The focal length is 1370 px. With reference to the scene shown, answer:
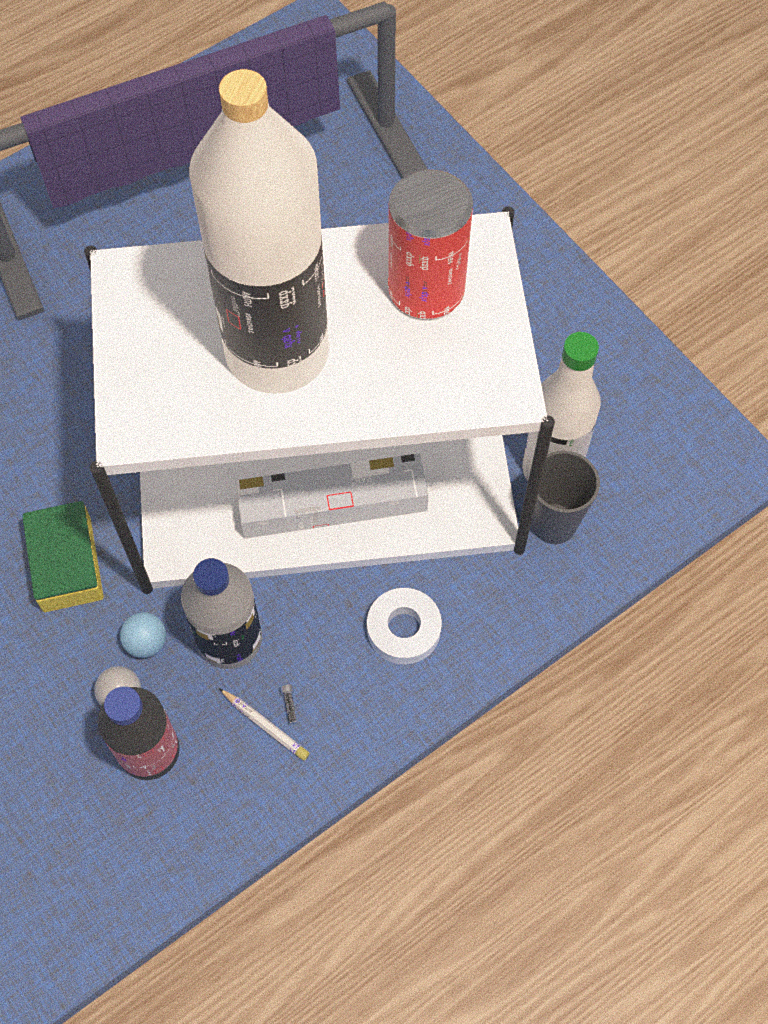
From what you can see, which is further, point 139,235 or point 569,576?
point 139,235

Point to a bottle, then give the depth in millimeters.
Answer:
(138,732), 1162 millimeters

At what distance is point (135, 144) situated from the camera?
1.416m

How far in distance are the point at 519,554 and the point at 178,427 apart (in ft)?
1.312

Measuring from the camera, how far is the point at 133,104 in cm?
137.0

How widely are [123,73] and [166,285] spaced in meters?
1.673

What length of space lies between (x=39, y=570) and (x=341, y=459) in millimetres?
316

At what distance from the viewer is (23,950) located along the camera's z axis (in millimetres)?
1198

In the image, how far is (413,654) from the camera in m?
1.295

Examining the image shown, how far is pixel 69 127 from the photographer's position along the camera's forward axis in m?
1.360

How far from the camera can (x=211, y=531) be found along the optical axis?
1352 mm

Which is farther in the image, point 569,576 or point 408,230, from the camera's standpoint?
point 569,576

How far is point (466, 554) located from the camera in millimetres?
1357

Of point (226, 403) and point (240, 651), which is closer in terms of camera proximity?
point (226, 403)

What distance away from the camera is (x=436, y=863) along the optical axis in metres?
2.032

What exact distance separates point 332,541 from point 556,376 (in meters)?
0.279

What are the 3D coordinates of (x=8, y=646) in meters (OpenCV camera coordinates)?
(-0.361, 0.129, 1.318)

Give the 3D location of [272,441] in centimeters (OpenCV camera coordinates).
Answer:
(-9.1, -5.7, 111.6)

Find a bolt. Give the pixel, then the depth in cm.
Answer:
(289, 702), 128.4 cm
